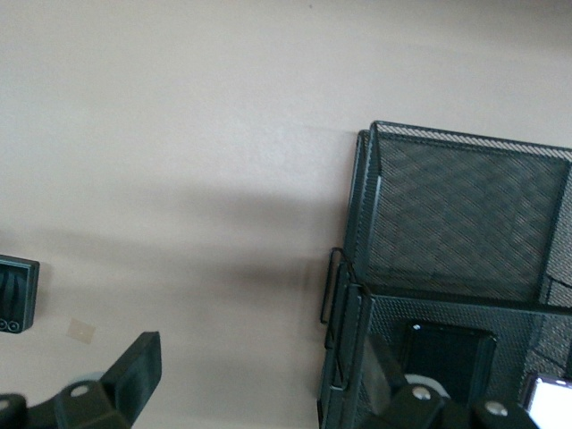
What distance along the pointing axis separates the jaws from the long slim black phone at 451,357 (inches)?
roughly 3.9 inches

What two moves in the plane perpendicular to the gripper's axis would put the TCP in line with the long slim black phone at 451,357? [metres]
right by 0.140 metres; down by 0.064 metres

